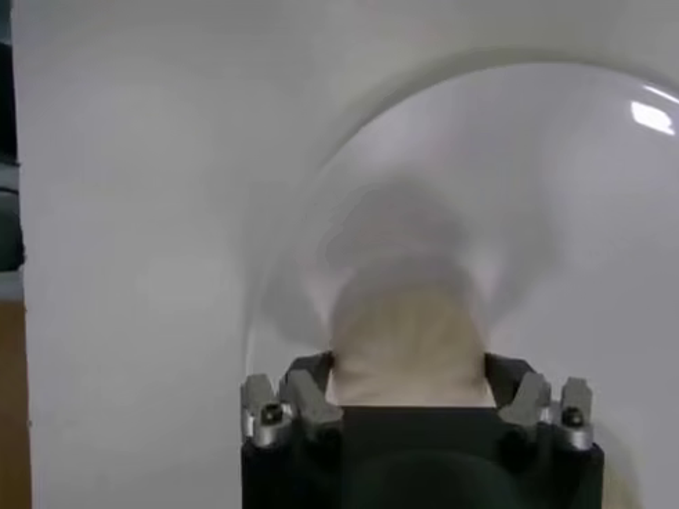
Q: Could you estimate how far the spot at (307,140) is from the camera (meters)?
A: approx. 0.261 m
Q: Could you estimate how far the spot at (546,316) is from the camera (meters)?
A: approx. 0.251 m
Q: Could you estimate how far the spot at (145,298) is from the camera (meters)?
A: approx. 0.257 m
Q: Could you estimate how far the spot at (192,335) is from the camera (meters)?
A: approx. 0.254 m
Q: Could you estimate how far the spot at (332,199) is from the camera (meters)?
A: approx. 0.239 m
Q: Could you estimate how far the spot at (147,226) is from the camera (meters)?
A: approx. 0.259 m
